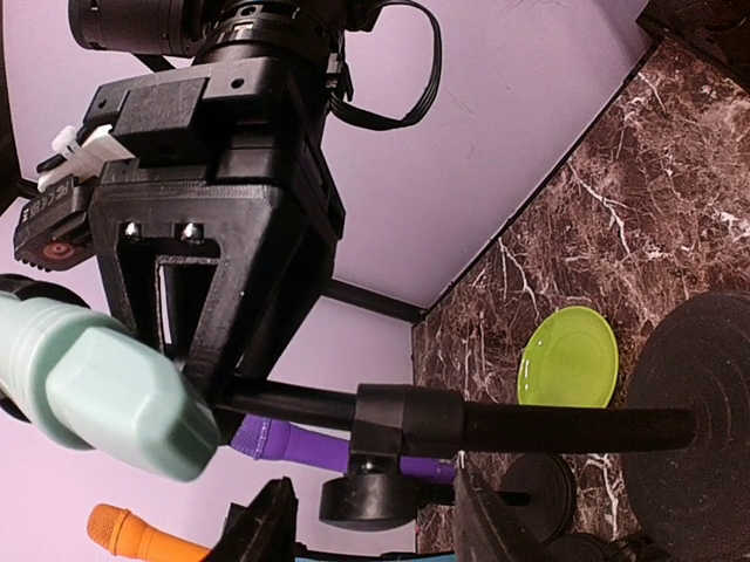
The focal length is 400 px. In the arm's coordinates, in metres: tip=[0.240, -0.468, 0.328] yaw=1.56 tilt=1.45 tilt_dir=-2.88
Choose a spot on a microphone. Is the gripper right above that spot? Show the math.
Microphone: pixel (261, 438)
Spot straight below the gripper: (374, 495)
Offset right in the picture ~ -0.231 m
Offset up in the picture ~ 0.122 m
Picture right, in the arm's axes = (cos(yaw), sin(yaw)) = (cos(1.56), sin(1.56)) = (0.011, 1.000)
Picture up, in the arm's axes = (-sin(yaw), cos(yaw)) = (-1.000, 0.011)
Move = offset right * picture right + offset up * picture up = -0.231 * (0.011, 1.000) + 0.122 * (-1.000, 0.011) = (-0.125, -0.230) m
Target = tip + move = (0.240, -0.468) + (-0.125, -0.230) = (0.115, -0.698) m
Length of the move = sqrt((-0.125)**2 + (-0.230)**2) = 0.262 m
Lined up (within 0.02 m)? 0.262 >= 0.02, so no
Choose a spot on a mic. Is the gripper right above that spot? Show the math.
Mic: pixel (115, 529)
Spot straight below the gripper: (374, 495)
Offset right in the picture ~ -0.296 m
Offset up in the picture ~ 0.018 m, after correcting for the viewing angle (in raw pixels, the point is below the landing spot)
Picture right, in the arm's axes = (cos(yaw), sin(yaw)) = (cos(1.56), sin(1.56)) = (0.011, 1.000)
Picture up, in the arm's axes = (-sin(yaw), cos(yaw)) = (-1.000, 0.011)
Move = offset right * picture right + offset up * picture up = -0.296 * (0.011, 1.000) + 0.018 * (-1.000, 0.011) = (-0.021, -0.296) m
Target = tip + move = (0.240, -0.468) + (-0.021, -0.296) = (0.219, -0.764) m
Length of the move = sqrt((-0.021)**2 + (-0.296)**2) = 0.297 m
Lined up (within 0.02 m)? 0.297 >= 0.02, so no
